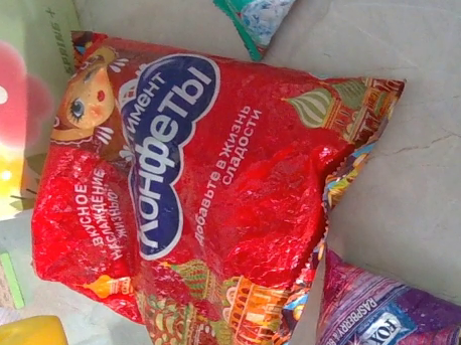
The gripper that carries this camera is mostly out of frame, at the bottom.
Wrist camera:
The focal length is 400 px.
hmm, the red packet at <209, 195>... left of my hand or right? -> Left, as far as I can tell.
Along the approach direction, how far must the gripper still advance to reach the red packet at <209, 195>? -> 0.109 metres from the fingertips.
